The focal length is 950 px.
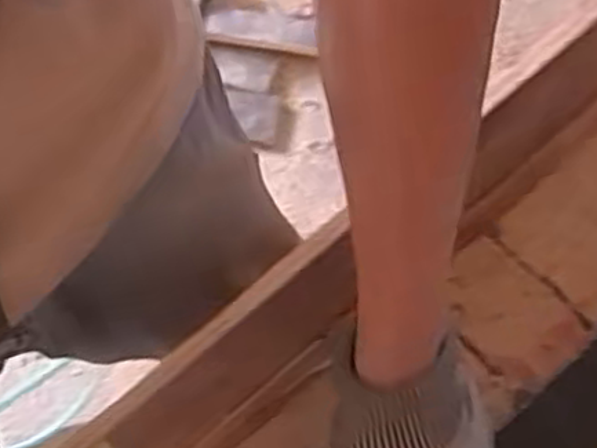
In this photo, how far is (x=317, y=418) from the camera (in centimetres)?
63.1

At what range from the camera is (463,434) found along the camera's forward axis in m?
0.486

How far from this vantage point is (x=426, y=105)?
386 mm

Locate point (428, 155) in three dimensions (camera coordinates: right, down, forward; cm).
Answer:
(5.3, -2.7, 39.2)

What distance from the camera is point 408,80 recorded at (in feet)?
1.262

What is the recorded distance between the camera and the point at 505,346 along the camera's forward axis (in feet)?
2.156

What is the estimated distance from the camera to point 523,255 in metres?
0.688

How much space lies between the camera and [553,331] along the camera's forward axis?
0.660 meters

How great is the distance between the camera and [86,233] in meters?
0.446

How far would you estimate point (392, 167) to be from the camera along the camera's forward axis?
399 millimetres
